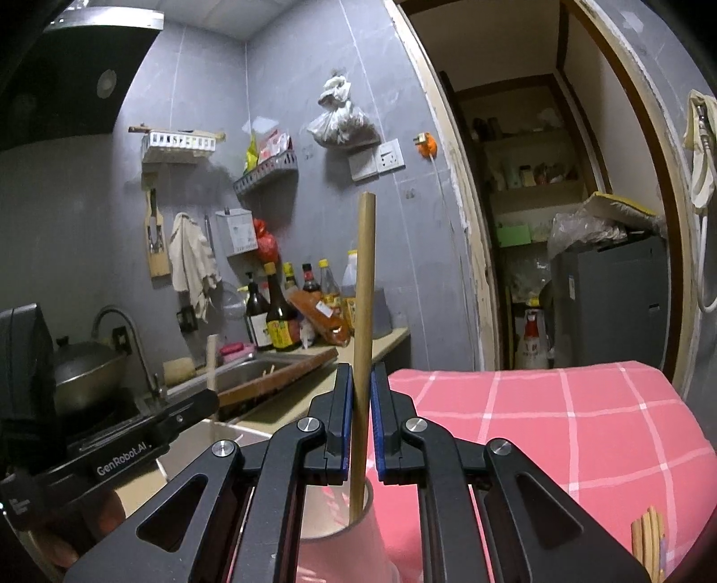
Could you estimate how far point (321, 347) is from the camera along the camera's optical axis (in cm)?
79.0

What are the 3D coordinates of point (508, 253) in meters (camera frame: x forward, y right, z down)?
(1.679, 1.056, -0.318)

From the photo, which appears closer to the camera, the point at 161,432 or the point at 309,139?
the point at 161,432

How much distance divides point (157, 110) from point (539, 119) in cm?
222.0

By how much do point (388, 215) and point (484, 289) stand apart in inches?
13.34

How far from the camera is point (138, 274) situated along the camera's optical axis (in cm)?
62.6

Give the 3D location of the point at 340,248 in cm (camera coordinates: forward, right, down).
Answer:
(87.5, -5.0, -16.5)

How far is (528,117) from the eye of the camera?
1.363 m

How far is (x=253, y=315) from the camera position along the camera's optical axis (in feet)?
2.778

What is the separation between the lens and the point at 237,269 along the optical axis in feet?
3.060

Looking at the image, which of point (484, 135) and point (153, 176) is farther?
point (484, 135)

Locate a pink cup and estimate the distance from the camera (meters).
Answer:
(359, 534), 0.083 meters

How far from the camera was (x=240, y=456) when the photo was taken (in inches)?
2.60

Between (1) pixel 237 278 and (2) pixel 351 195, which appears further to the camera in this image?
(1) pixel 237 278

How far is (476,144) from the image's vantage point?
1623 mm

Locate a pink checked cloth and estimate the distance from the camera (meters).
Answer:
(560, 426), 0.218 meters

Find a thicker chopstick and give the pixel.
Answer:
[364,314]

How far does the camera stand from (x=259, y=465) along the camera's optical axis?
6.5cm

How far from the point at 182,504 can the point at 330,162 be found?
3.038ft

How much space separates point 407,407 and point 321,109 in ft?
3.293
